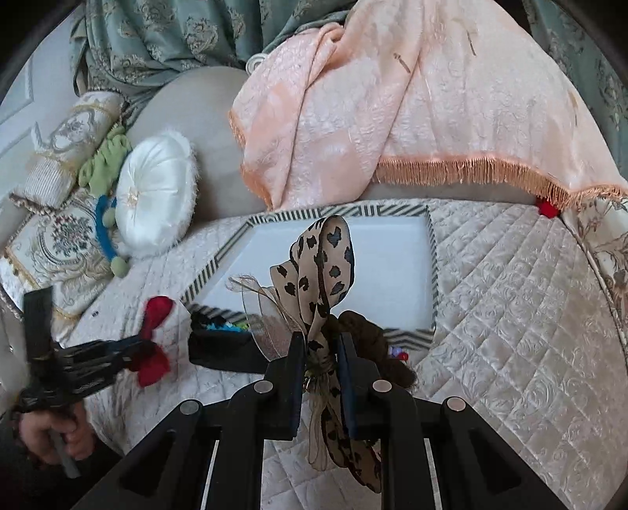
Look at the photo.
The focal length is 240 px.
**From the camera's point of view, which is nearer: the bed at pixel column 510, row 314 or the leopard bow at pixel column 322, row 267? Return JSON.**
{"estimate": "leopard bow"}

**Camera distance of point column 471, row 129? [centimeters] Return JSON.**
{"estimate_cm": 29.1}

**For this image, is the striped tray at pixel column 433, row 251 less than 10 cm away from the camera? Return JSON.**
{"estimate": false}

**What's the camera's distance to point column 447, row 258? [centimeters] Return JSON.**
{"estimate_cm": 28.6}

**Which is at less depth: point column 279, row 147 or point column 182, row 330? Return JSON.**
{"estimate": "point column 182, row 330"}

